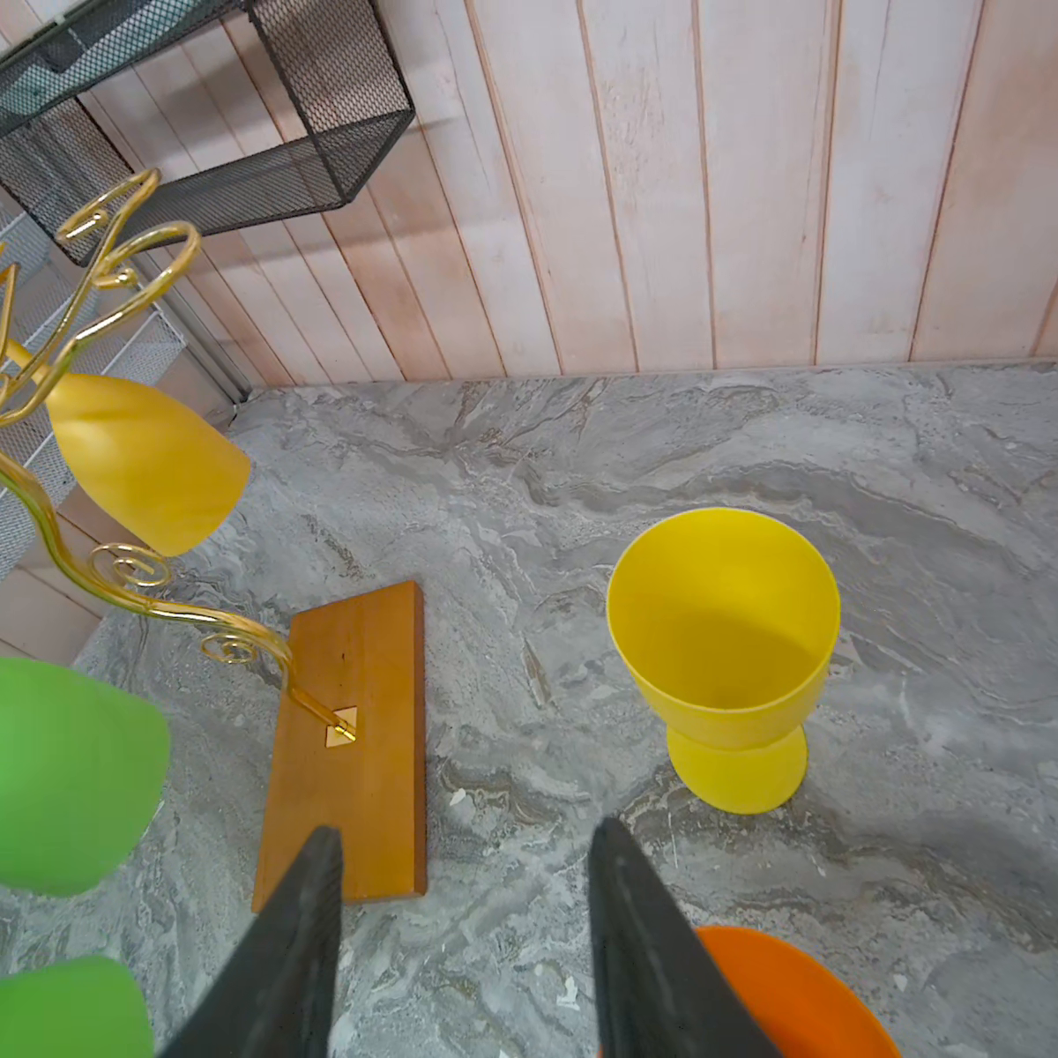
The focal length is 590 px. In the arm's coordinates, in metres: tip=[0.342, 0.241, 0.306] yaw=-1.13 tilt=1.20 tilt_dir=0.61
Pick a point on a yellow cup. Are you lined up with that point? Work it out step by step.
Yellow cup: at (719, 597)
Spot straight below the gripper: (691, 1000)
Offset right in the picture: about 0.060 m
Offset up in the picture: about 0.136 m
Picture right, in the arm's axes = (cos(yaw), sin(yaw)) = (cos(-1.13), sin(-1.13)) = (0.427, -0.904)
Picture up, in the arm's axes = (-sin(yaw), cos(yaw)) = (0.904, 0.427)
Move = offset right * picture right + offset up * picture up = 0.060 * (0.427, -0.904) + 0.136 * (0.904, 0.427) = (0.149, 0.004) m
Target = tip + move = (0.342, 0.241) + (0.149, 0.004) = (0.491, 0.245) m
Length of the move = sqrt(0.149^2 + 0.004^2) = 0.149 m
Lined up (within 0.02 m)? 0.149 >= 0.02, so no
